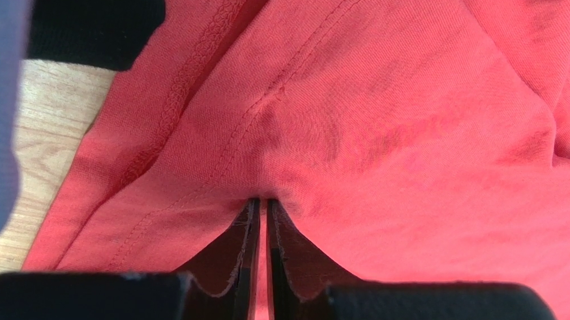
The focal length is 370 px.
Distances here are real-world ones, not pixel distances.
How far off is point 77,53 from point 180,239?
0.09 metres

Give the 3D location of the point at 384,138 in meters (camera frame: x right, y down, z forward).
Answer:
(0.041, -0.009, 0.155)

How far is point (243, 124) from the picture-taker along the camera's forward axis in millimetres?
131

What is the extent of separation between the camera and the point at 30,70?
0.322 ft

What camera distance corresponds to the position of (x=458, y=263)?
239 mm

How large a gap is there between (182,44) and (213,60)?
11 millimetres

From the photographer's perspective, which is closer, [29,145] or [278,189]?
[29,145]

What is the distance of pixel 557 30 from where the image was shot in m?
0.16

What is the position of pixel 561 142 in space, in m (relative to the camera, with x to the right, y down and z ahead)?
(0.149, -0.010, 0.206)

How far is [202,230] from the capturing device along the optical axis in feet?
0.50

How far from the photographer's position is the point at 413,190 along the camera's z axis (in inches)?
7.16

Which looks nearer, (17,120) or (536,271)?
(17,120)

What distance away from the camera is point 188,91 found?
120mm

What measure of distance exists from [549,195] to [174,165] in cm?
22.1

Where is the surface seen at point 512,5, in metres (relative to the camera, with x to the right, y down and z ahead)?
(0.089, -0.061, 0.149)

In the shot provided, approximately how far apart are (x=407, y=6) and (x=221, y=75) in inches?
2.74

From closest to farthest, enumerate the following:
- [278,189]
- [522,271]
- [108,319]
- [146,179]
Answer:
[108,319] < [146,179] < [278,189] < [522,271]

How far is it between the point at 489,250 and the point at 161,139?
222 mm

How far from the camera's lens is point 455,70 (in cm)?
15.3

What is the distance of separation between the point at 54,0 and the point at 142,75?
1.33 inches

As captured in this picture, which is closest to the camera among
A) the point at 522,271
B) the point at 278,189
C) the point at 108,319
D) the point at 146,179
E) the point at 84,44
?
the point at 108,319

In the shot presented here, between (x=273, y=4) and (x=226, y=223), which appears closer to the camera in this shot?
(x=273, y=4)

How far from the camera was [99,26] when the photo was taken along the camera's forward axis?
87mm
